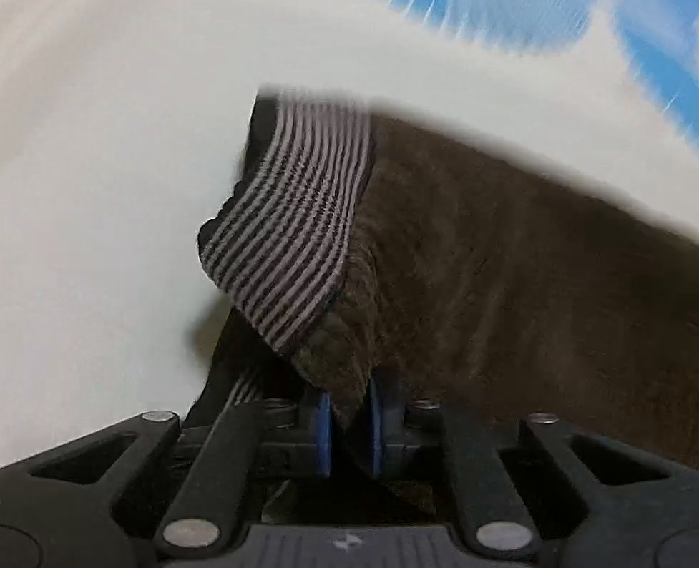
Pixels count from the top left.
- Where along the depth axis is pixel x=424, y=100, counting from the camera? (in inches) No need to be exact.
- Approx. 12 inches.
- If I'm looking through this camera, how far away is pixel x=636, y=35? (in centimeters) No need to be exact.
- Approx. 44 centimeters.
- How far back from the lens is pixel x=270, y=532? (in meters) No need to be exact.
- Approx. 0.06 meters.
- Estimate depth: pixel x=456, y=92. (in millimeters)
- Approx. 323 millimeters.
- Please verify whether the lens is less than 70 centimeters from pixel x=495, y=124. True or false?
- True.
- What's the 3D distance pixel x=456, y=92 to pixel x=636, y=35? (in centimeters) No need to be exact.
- Approx. 28 centimeters.
